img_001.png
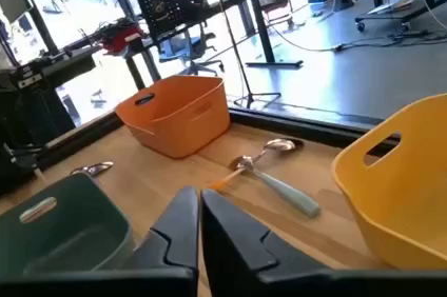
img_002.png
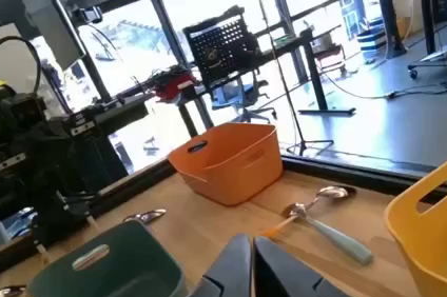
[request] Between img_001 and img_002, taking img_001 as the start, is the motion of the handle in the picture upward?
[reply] no
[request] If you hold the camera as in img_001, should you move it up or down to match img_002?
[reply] up
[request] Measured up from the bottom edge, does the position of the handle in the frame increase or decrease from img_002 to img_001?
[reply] increase
